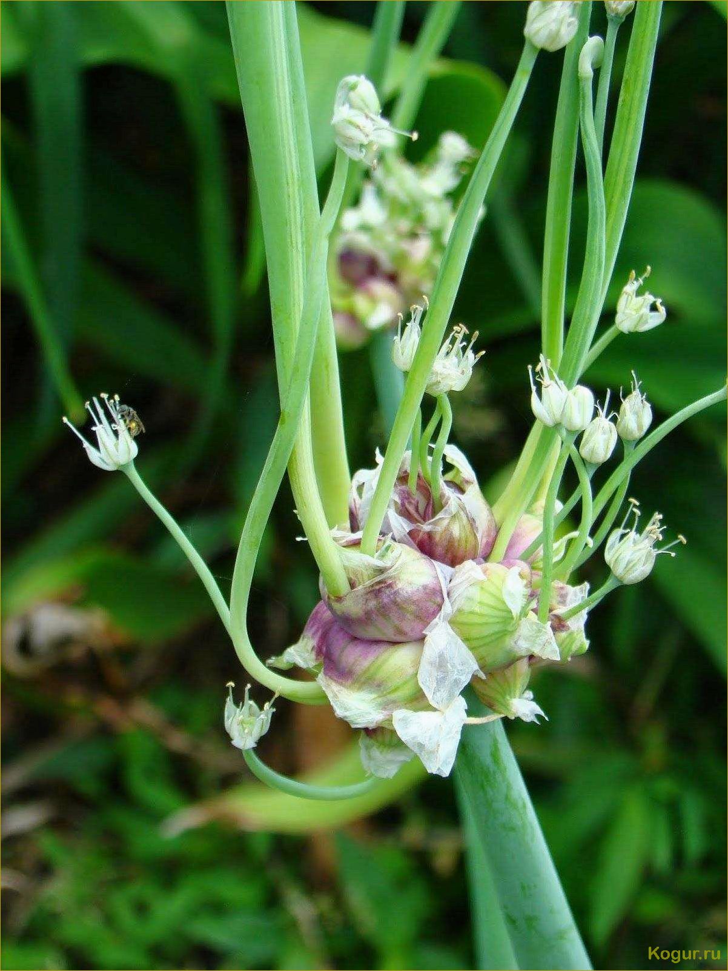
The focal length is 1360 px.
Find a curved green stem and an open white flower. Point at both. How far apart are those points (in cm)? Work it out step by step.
Curved green stem: at (280, 462), depth ≈ 17.0 cm
Open white flower: at (636, 547), depth ≈ 18.9 cm
Gap in the image plane ≈ 4.9 cm
Depth gap = 18.9 - 17.0 = 1.9 cm
Distance = √(gap in the image plane² + depth gap²) = √(4.9² + 1.9²) = 5.3 cm
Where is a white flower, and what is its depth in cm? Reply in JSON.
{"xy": [361, 120], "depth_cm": 16.6}
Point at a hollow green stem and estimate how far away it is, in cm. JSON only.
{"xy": [447, 293], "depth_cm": 17.2}
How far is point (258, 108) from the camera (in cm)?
16.1
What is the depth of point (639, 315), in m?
0.194
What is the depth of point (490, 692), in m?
0.193
